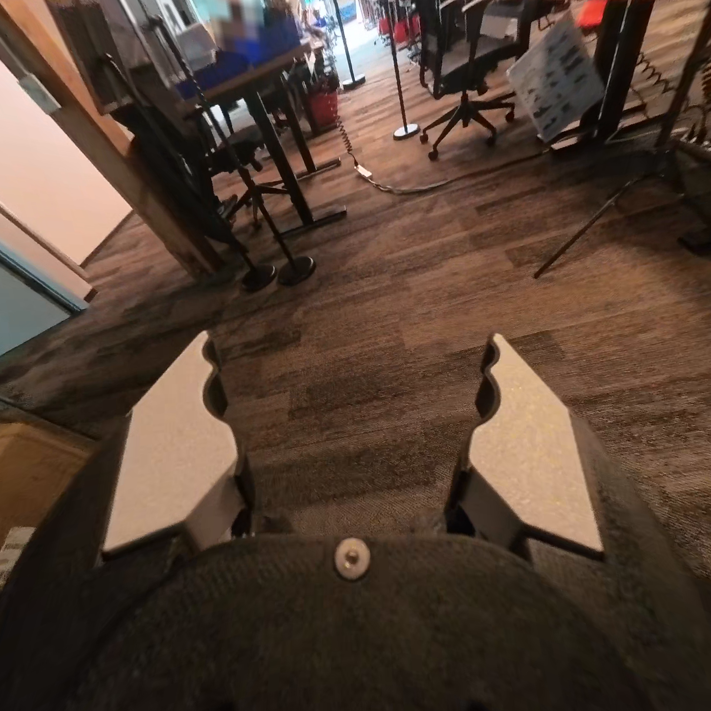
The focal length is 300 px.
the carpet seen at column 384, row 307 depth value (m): 1.39
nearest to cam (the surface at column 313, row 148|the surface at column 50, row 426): surface at column 50, row 426
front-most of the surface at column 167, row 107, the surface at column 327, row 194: surface at column 167, row 107
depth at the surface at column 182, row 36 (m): 1.38
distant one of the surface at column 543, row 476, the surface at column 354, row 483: surface at column 354, row 483
